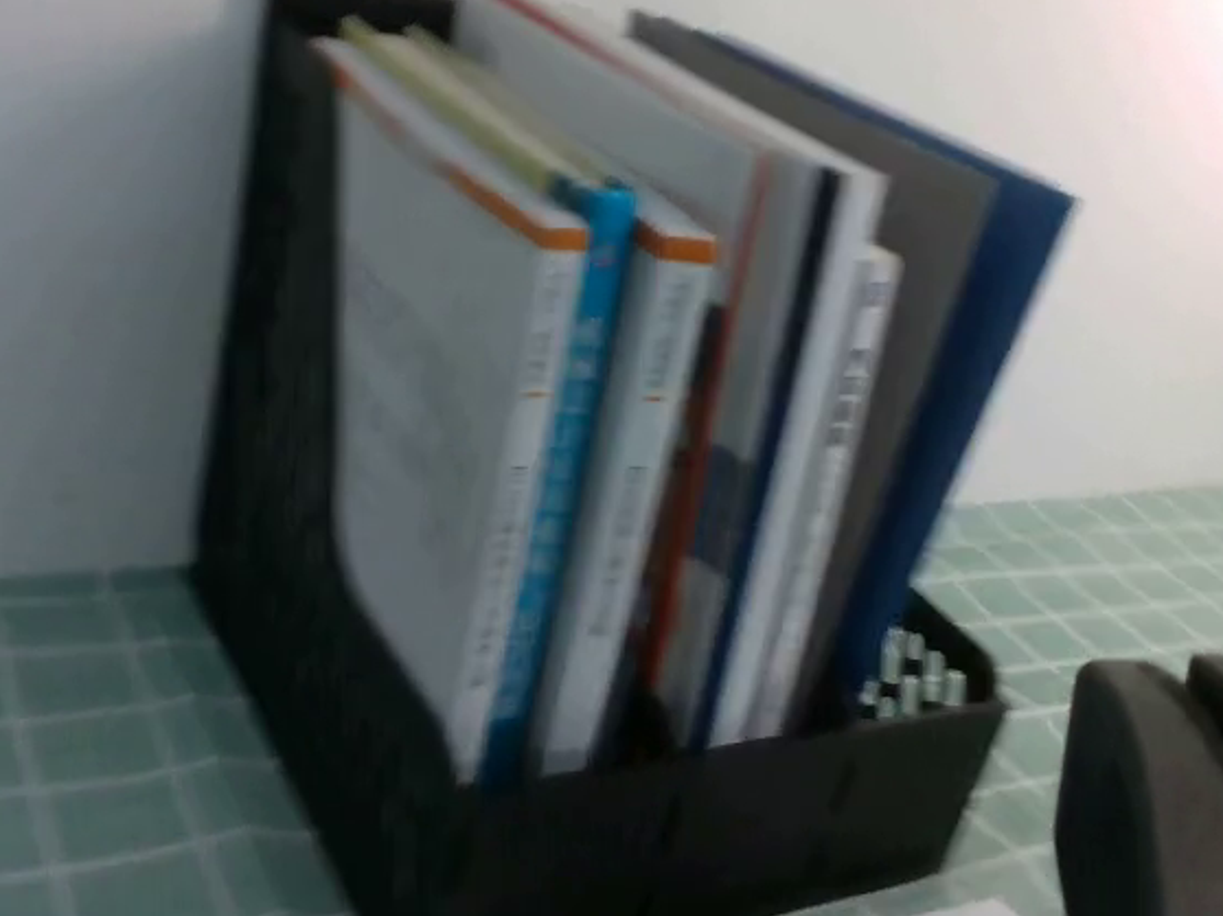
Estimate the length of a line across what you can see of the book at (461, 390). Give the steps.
Actual size ≈ 19.9 cm
Opposite edges: (451, 127), (477, 777)
Apparent size = sqrt((477 - 451)^2 + (777 - 127)^2) = 651 px
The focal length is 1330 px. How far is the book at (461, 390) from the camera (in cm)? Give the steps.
Depth = focal length * actual size / apparent size = 1330 * 19.9 / 651 = 40.7 cm
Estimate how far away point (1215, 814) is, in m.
0.086
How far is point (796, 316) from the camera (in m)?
0.387
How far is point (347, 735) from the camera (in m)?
0.463
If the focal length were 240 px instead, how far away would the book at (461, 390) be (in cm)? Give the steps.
Depth = focal length * actual size / apparent size = 240 * 19.9 / 651 = 7.3 cm
